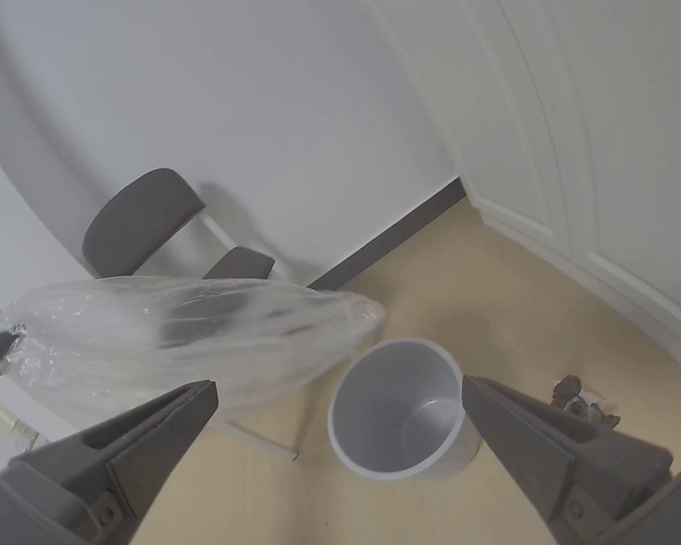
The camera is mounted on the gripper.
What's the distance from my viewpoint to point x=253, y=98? 71.1 cm
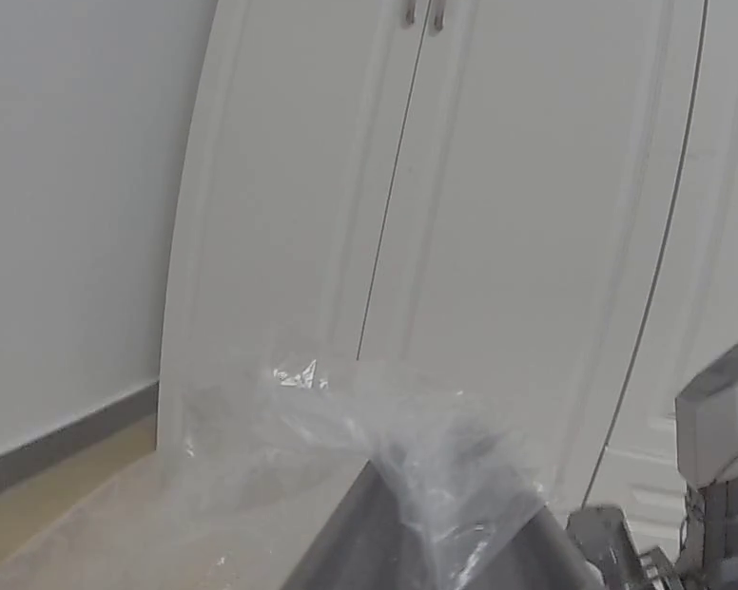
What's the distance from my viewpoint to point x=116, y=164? 94.5 cm
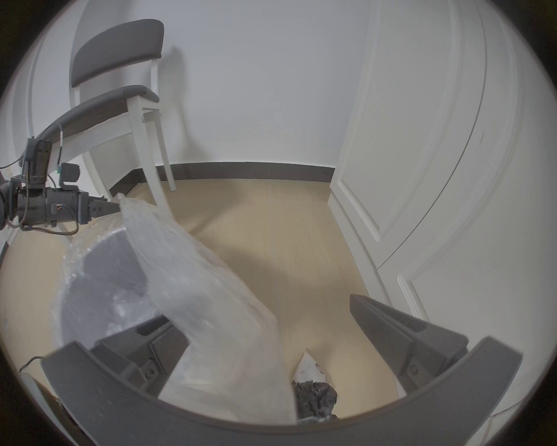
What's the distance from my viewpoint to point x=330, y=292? 37.1 cm
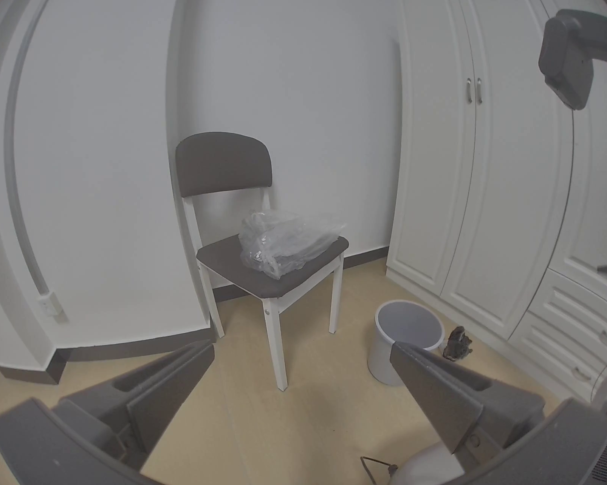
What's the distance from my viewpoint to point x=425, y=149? 80.0 cm
